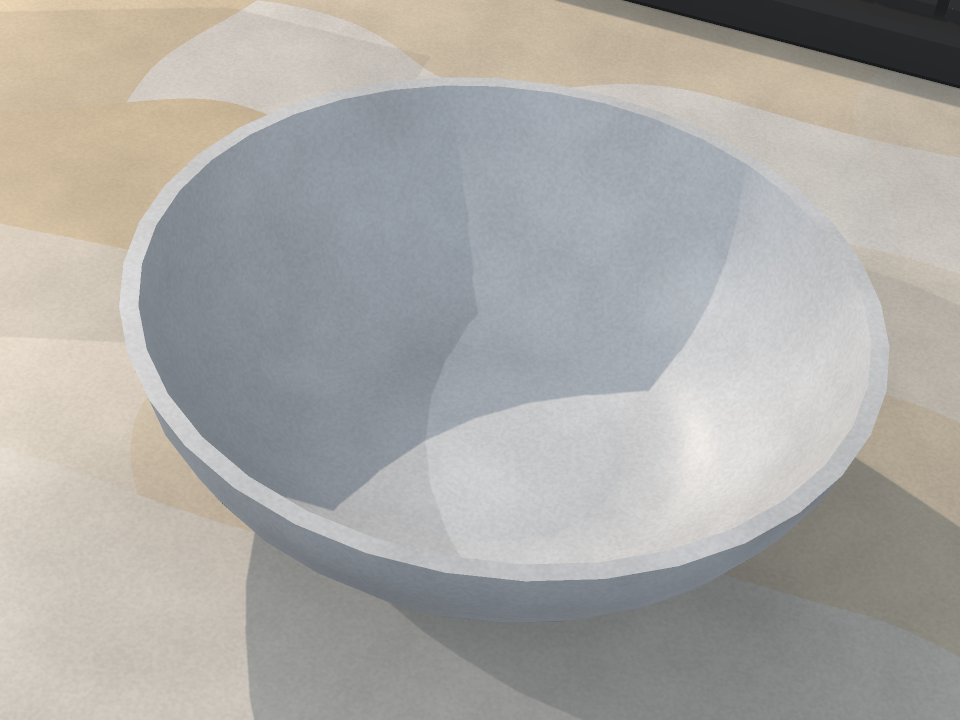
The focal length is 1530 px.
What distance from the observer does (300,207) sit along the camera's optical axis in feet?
0.965

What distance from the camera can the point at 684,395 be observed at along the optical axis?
0.289 metres

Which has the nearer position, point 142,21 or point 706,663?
point 706,663

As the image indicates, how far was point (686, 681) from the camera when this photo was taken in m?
0.249

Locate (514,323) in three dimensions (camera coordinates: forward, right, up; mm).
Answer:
(305, 7, 7)

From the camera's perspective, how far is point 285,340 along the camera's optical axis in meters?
0.287

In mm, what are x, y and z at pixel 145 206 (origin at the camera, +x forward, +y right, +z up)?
(329, -72, 33)

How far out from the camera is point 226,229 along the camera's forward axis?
281 mm

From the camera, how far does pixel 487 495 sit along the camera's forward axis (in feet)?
0.887

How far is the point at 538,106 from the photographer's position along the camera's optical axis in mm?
303

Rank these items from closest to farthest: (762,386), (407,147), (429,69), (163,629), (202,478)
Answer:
(202,478) → (163,629) → (762,386) → (407,147) → (429,69)

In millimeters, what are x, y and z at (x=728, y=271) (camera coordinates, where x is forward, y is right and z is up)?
(293, 48, 17)

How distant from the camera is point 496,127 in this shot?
30.5 cm

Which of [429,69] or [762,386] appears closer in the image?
[762,386]

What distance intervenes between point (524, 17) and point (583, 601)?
0.734ft

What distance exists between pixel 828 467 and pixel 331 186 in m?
0.117

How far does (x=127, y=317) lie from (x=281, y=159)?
0.059 meters

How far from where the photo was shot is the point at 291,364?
285 millimetres

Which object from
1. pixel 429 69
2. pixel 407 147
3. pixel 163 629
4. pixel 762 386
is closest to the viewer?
pixel 163 629

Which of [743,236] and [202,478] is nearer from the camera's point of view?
[202,478]

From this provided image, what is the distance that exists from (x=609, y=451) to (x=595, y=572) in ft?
0.233

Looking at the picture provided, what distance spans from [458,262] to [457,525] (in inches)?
2.54

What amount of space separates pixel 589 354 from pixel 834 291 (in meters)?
0.052
